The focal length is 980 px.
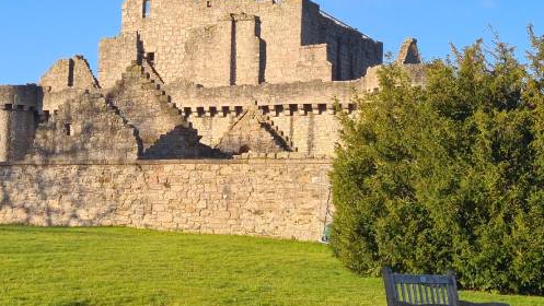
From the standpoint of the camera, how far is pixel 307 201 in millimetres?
26165

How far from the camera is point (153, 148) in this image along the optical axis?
30.4 meters

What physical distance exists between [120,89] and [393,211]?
15750 millimetres

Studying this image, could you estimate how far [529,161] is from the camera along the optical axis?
64.5ft

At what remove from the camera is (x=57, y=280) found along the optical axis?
55.9 ft

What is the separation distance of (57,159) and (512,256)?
17.6 meters

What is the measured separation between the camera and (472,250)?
1946cm

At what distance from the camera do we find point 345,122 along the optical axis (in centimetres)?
2238

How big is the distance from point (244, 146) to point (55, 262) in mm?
12821

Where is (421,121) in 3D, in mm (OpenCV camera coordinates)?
(3168, -659, 20943)

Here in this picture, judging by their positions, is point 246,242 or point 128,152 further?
point 128,152

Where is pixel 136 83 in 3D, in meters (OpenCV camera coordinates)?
(-4.70, -2.41, 33.77)

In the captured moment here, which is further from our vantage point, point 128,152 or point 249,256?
point 128,152

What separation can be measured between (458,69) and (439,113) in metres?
1.26

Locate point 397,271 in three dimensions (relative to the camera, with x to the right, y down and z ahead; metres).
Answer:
(2.61, 2.47, 20.48)

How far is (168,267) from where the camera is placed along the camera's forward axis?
759 inches

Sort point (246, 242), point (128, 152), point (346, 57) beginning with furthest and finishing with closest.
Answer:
point (346, 57), point (128, 152), point (246, 242)

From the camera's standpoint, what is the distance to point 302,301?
16.2 meters

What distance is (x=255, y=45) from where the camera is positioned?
5180 centimetres

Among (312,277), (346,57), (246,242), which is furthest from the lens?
(346,57)

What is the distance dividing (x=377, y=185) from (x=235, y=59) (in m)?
32.2

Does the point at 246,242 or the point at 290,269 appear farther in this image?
the point at 246,242

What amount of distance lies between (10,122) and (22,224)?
19.8m
